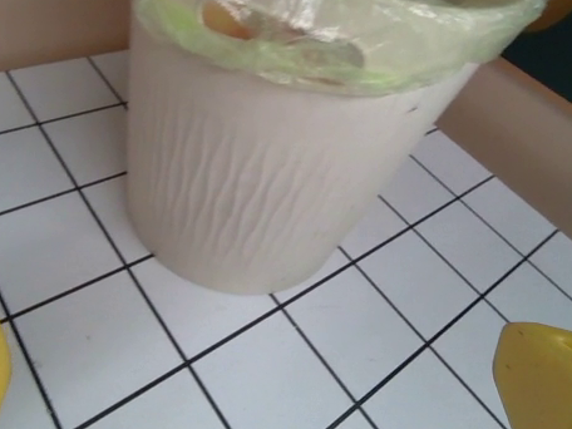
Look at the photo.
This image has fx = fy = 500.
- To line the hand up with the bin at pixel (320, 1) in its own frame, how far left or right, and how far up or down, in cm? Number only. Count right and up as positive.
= [3.1, 3.9]
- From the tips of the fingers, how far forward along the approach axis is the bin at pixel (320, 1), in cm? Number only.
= 16.1
